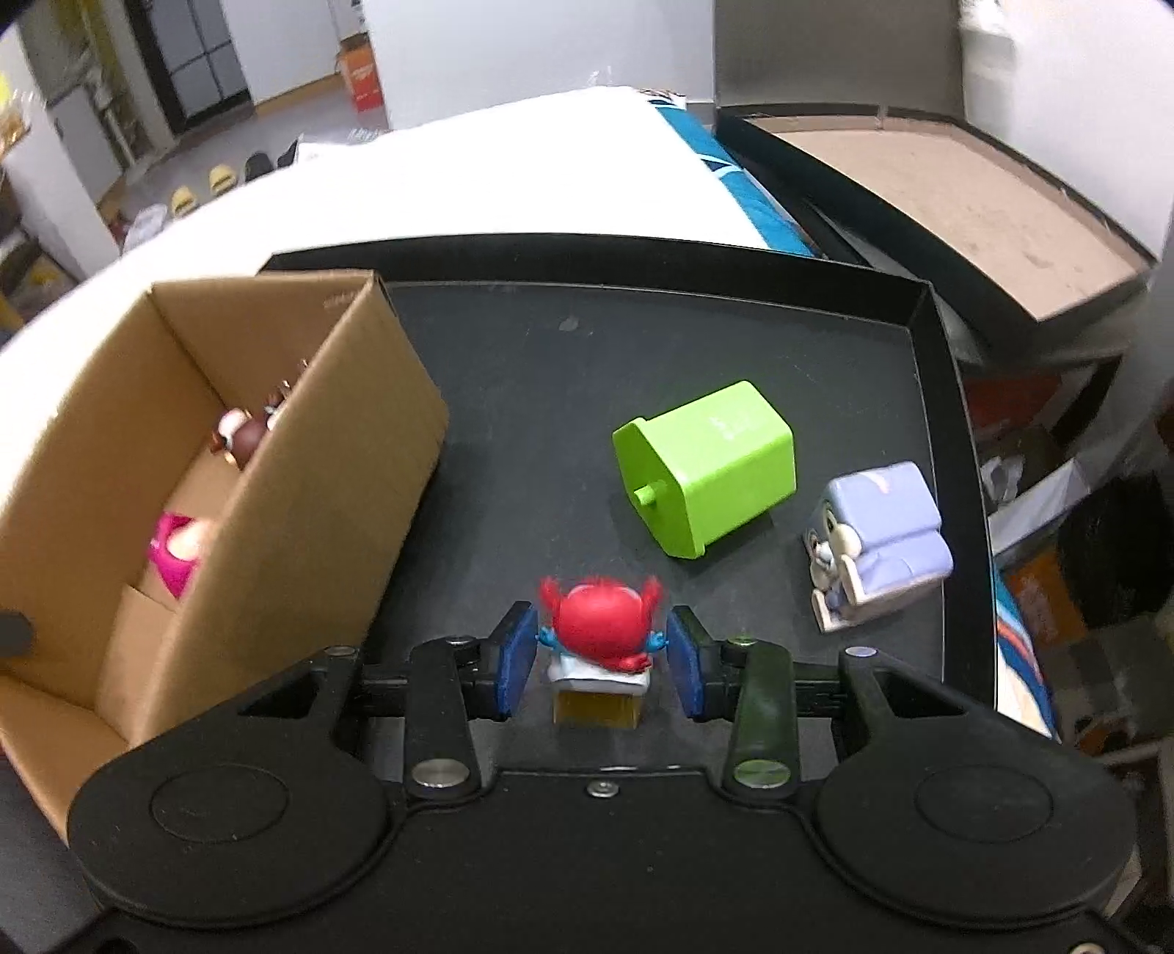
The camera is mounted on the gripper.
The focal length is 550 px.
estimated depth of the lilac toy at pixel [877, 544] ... 0.165 metres
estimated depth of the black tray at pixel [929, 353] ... 0.238 metres
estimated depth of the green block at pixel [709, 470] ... 0.174 metres
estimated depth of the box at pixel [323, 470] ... 0.146 metres
